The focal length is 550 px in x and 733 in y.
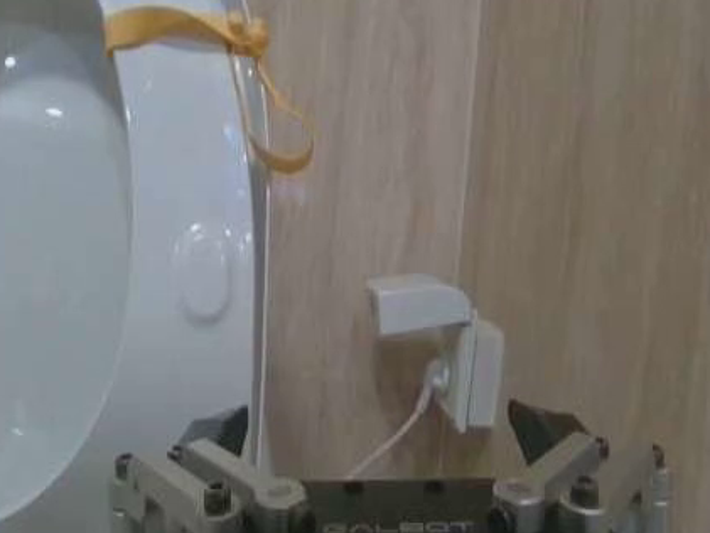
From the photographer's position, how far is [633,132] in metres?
0.493

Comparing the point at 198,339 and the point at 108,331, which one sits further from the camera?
the point at 108,331

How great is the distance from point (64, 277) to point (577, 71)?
523mm

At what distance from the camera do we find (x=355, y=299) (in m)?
0.720

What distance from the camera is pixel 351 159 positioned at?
2.375 feet

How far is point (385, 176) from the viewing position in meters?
0.733

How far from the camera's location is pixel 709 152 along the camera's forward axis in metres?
0.407

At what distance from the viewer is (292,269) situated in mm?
706

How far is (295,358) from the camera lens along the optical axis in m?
0.704

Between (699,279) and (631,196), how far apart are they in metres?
0.098

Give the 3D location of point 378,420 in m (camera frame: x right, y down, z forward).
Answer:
(0.031, 0.152, 0.721)

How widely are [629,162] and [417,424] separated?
0.366 meters

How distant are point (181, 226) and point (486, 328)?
0.427m

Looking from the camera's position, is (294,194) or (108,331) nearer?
(108,331)

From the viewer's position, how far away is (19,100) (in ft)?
1.368

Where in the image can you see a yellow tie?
[201,29]

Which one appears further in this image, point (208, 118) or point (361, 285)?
point (361, 285)

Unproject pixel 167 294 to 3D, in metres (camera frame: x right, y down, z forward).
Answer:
(-0.118, 0.013, 0.345)
